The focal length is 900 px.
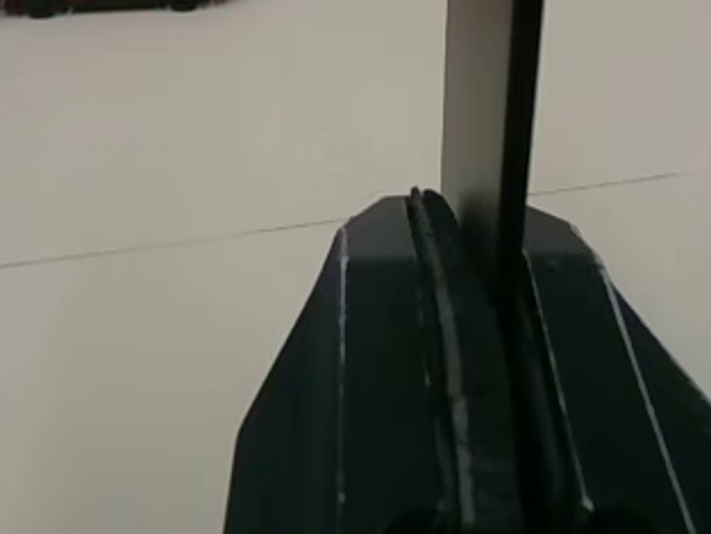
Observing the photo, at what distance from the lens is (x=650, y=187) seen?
0.848 ft

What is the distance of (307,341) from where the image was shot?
2.72 inches

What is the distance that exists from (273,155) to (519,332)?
0.219 metres

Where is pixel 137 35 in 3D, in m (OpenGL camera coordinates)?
(-0.087, 0.092, -0.348)

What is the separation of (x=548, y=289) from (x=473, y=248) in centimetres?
1.1

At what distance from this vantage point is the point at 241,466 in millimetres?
66

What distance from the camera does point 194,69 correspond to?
0.325 metres

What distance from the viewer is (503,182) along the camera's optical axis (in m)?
0.069

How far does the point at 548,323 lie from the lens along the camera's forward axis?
0.067 metres

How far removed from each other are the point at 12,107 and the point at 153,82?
4.9 cm

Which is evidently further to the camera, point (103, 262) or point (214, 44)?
point (214, 44)

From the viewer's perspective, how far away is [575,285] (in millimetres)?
71

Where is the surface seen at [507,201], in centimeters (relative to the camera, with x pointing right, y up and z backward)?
(1.2, 0.5, -6.9)

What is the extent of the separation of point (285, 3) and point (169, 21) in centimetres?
4.8

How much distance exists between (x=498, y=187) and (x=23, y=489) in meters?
0.158

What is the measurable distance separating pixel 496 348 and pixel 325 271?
0.016 meters

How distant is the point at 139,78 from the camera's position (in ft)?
1.060

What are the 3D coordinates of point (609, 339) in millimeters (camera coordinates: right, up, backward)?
(19, -5, -67)

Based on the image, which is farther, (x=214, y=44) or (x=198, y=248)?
(x=214, y=44)

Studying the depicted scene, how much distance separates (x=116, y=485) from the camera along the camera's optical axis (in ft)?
0.636
